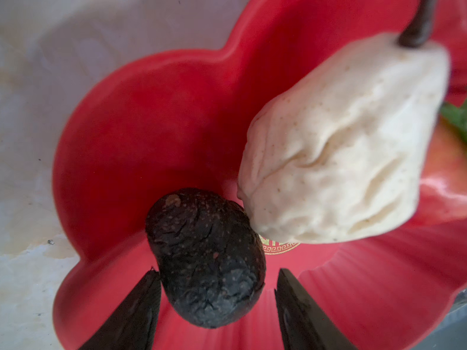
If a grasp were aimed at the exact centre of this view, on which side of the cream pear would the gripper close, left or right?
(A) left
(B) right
A

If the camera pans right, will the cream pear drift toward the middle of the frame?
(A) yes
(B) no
A

